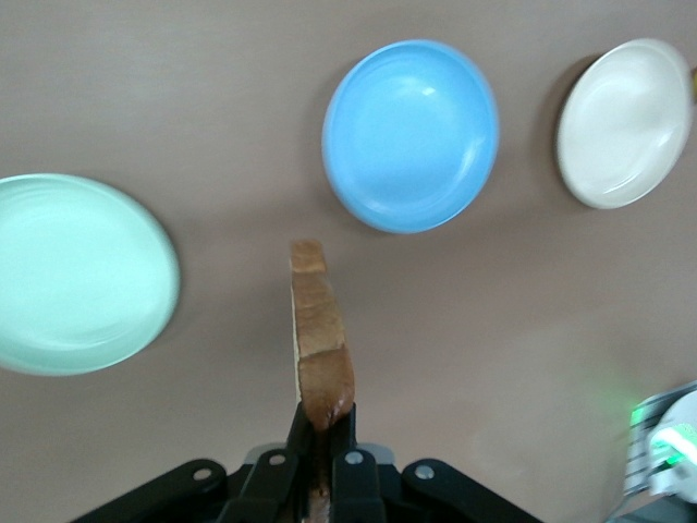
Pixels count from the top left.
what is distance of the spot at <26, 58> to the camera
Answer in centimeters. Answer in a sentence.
The distance from the camera to the spot at <26, 58> is 36.0 centimeters.
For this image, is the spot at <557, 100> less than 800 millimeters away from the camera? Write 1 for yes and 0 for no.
1
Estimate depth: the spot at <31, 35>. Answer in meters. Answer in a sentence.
The spot at <31, 35> lies at roughly 0.356 meters from the camera.
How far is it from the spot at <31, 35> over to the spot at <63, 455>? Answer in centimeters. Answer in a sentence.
The Euclidean distance from the spot at <31, 35> to the spot at <63, 455> measures 43.1 centimeters.
